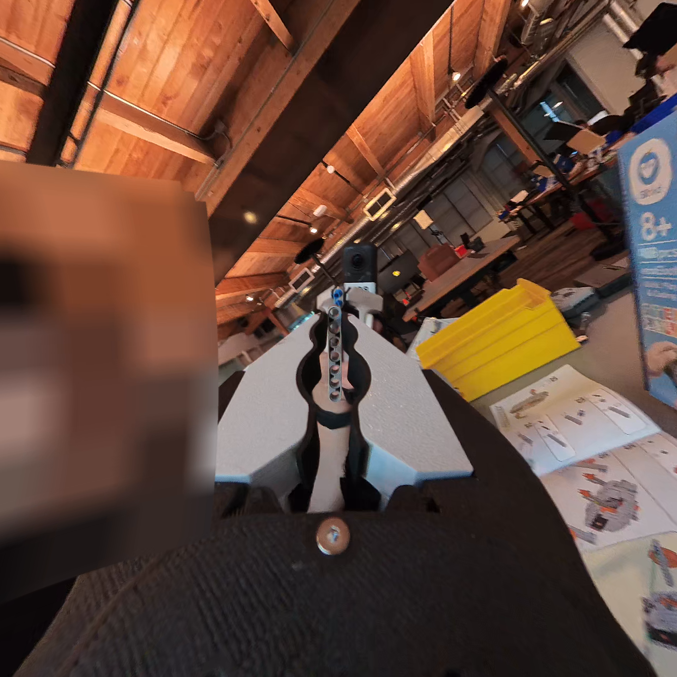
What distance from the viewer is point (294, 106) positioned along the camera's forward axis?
8.819ft

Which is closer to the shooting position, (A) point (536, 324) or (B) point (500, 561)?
(B) point (500, 561)

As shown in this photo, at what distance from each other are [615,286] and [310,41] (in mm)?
3290

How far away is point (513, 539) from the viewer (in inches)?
2.09

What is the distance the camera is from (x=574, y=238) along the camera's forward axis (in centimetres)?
381.4

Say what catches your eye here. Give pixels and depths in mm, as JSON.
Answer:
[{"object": "grey holed beam", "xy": [334, 353], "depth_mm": 150}, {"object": "yellow bin", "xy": [494, 340], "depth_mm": 473}]

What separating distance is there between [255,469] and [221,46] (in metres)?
3.52

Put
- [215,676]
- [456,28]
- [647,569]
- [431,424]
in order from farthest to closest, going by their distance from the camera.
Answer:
[456,28] → [647,569] → [431,424] → [215,676]

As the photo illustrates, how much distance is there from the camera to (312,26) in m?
2.46

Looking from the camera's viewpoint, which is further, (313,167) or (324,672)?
(313,167)

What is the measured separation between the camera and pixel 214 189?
10.407ft

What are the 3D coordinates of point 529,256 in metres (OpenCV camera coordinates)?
(3.179, -1.359, 4.729)

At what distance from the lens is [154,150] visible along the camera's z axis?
8.989 feet

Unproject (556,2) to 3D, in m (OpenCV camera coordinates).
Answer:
(3.291, -5.063, 4.286)

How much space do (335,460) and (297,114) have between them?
325.4cm

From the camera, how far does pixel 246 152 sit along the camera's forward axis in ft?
9.69

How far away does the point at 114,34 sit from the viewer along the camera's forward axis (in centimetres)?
178.0

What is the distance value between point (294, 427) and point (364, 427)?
1.8 cm
